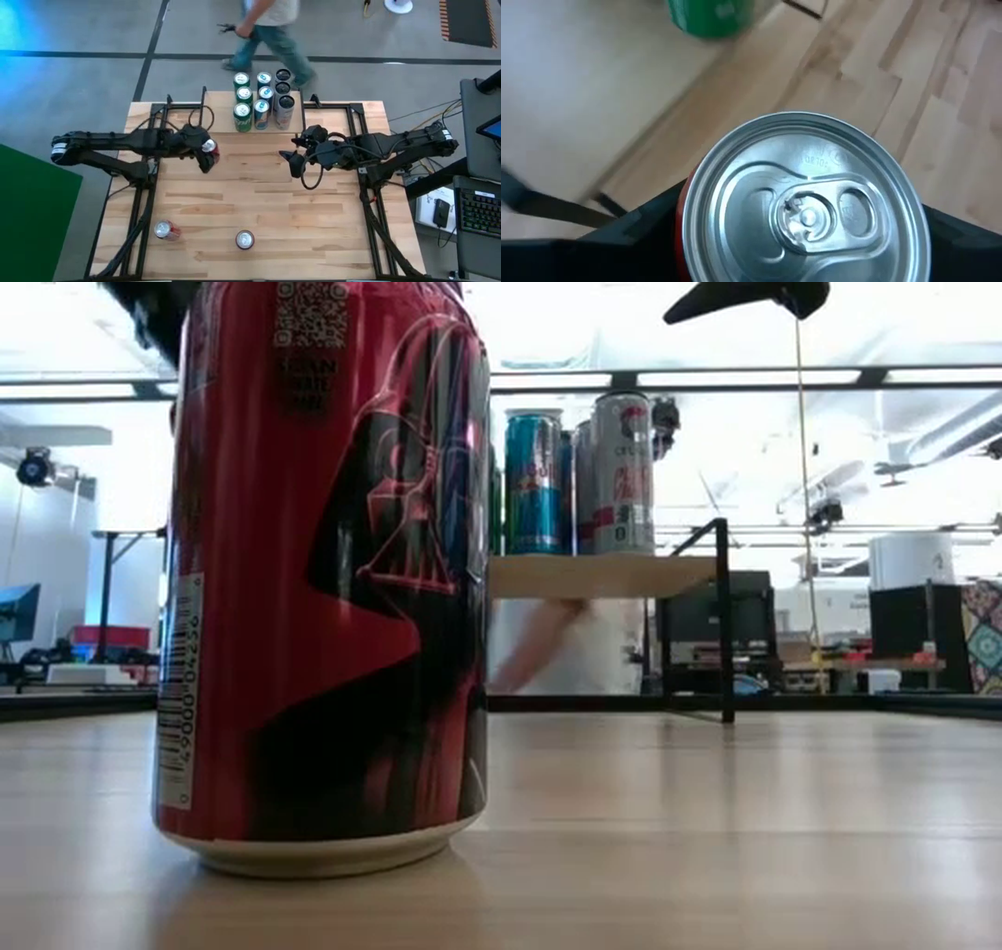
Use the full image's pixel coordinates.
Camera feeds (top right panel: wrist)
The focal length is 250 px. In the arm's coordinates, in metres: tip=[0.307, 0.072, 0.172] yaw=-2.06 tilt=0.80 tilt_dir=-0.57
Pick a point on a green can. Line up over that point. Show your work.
Green can: at (710, 15)
Spot straight below the gripper: (777, 187)
Gap right in the image ≈ -0.038 m
Gap up in the image ≈ 0.116 m
Image right, in the arm's axes = (cos(yaw), sin(yaw)) = (cos(-2.06), sin(-2.06)) = (-0.470, -0.883)
Image up, in the arm's axes = (-sin(yaw), cos(yaw)) = (0.883, -0.470)
Move = gap right × image right + gap up × image up = -0.038 × (-0.470, -0.883) + 0.116 × (0.883, -0.470) = (0.120, -0.021) m
Goal = tip + move = (0.307, 0.072) + (0.120, -0.021) = (0.427, 0.051) m
Distance to move = √(0.120² + (-0.021)²) = 0.122 m
Lined up before the move (within 0.02 m)? 0.122 ≥ 0.02, so no
